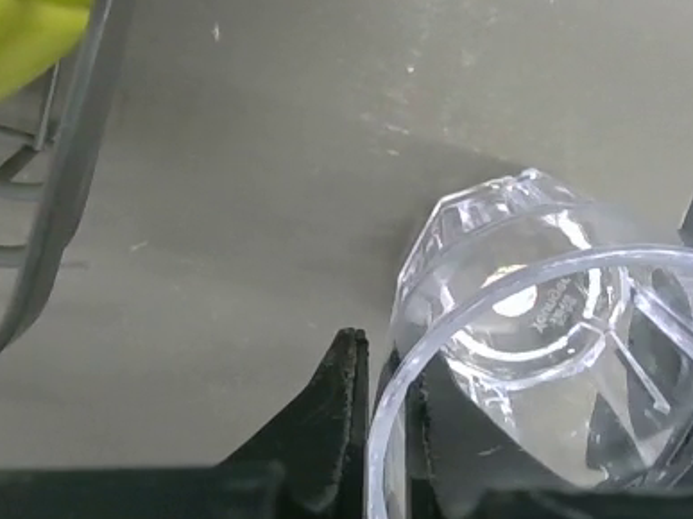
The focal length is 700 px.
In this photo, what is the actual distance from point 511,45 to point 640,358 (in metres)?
0.089

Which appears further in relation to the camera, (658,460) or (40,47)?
(658,460)

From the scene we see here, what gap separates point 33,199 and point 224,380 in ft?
0.234

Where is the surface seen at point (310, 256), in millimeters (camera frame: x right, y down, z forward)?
(-10, -1, 197)

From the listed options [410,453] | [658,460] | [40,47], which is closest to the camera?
[410,453]

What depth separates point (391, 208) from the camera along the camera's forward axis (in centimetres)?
19.5

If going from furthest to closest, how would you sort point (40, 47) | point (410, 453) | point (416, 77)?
point (416, 77), point (40, 47), point (410, 453)

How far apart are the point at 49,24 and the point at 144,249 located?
0.099 metres

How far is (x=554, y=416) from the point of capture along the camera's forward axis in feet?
0.585

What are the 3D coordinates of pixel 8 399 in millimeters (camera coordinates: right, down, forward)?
(-95, 40, 201)

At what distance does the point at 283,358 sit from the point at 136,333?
4.2cm

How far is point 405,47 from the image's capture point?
186mm

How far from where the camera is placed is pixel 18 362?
0.653ft

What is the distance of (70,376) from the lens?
7.91 inches

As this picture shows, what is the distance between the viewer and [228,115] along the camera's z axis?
0.616ft

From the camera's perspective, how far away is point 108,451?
0.677 ft

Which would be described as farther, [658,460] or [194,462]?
[194,462]

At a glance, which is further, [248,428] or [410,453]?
[248,428]

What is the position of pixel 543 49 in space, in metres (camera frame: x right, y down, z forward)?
(0.054, -0.058, 0.188)

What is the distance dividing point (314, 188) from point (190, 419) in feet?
0.250

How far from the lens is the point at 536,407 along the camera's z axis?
180 millimetres

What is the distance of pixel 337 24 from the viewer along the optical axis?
0.604ft
